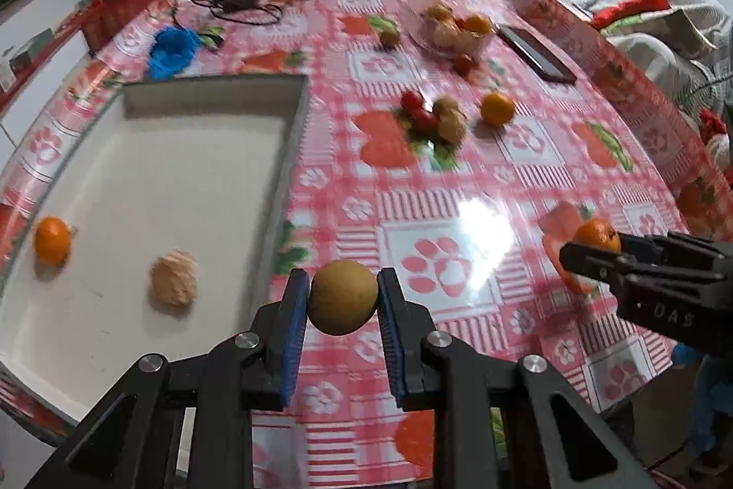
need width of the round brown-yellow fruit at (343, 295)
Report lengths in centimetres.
2.2 centimetres

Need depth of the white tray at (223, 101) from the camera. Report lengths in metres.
0.276 metres

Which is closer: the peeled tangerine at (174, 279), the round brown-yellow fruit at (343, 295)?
the round brown-yellow fruit

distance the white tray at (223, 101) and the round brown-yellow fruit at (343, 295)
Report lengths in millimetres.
239 millimetres

